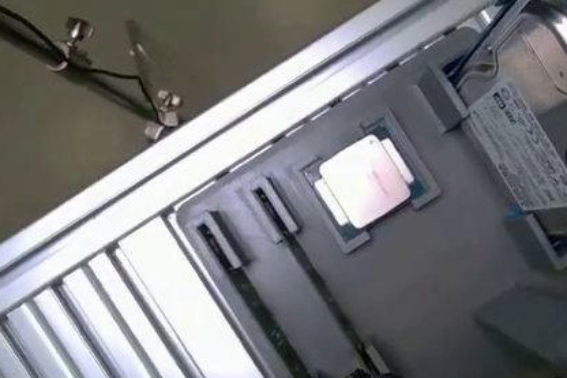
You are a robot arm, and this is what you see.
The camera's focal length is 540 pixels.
### If this photo were mirrored top-to-bottom, would the hard drive appear on the right or left of the processor chip seen at <364, 183>?
right

### Would tapping the hard drive from the right move it closer to the middle of the image?
yes

### Leaving out the nearer of the processor chip seen at <364, 183> and the hard drive to the camera, is the processor chip seen at <364, 183> the one left?
yes

### Assuming they are the same real size, which would fill less of this camera's frame, the hard drive or the processor chip seen at <364, 183>?
the processor chip

